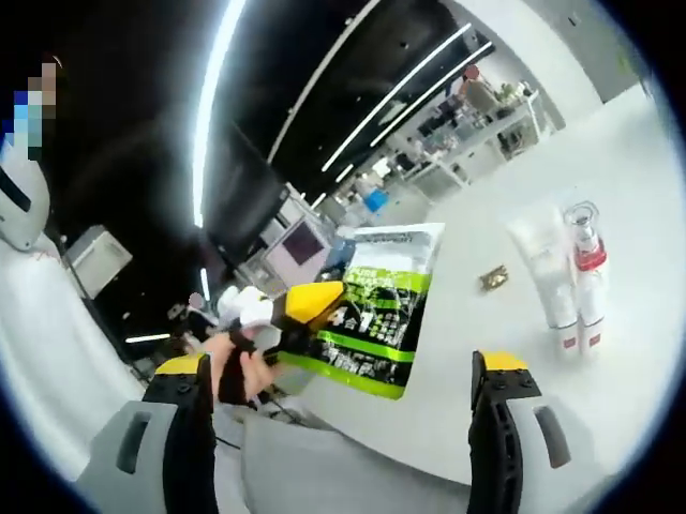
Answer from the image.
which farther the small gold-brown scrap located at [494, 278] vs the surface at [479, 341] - the small gold-brown scrap located at [494, 278]
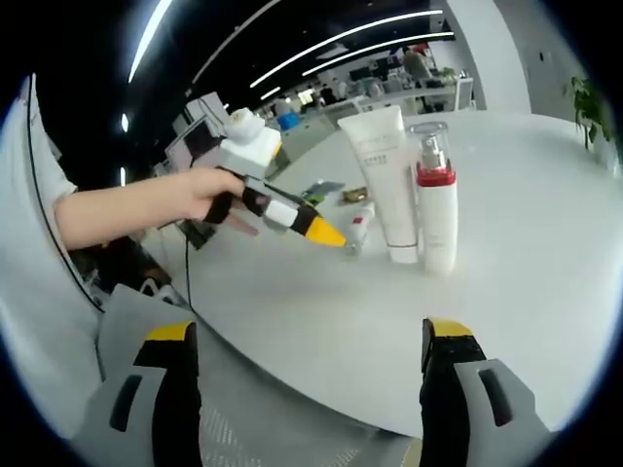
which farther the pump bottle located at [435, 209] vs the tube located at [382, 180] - the tube
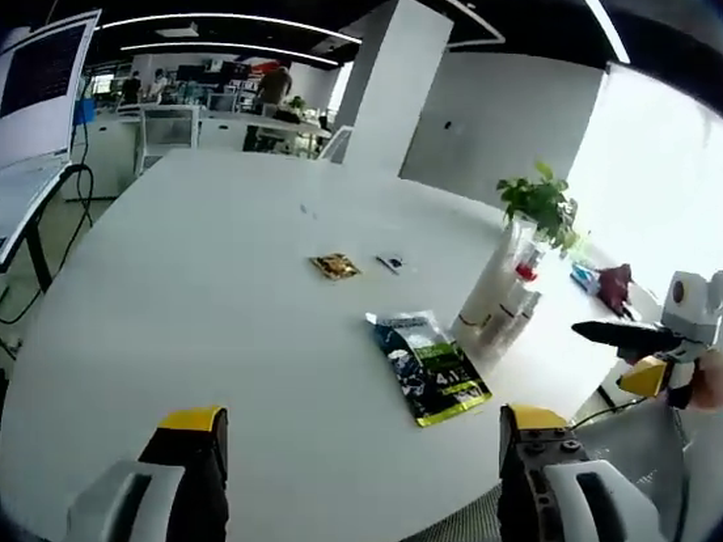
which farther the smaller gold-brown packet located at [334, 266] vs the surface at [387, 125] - the surface at [387, 125]
